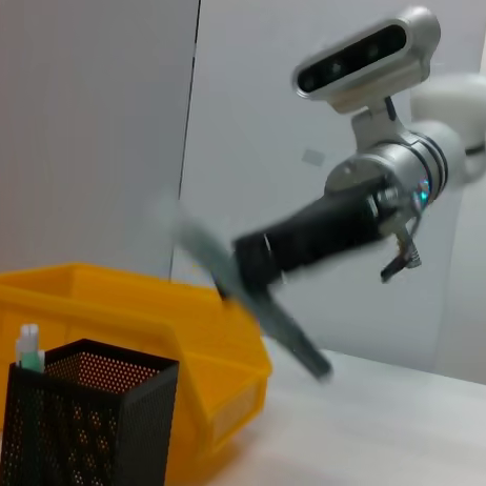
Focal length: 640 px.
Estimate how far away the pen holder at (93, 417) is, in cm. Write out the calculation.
Actual size ≈ 9.6 cm
Opposite edges: (5, 409), (172, 423)
Size in pixels = √((172 - 5)² + (423 - 409)²) = 168 px
Depth = focal length × actual size / size in pixels = 640 × 9.6 / 168 = 36.6 cm
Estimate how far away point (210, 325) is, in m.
0.572
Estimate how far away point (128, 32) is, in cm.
77.8
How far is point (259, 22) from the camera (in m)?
0.909
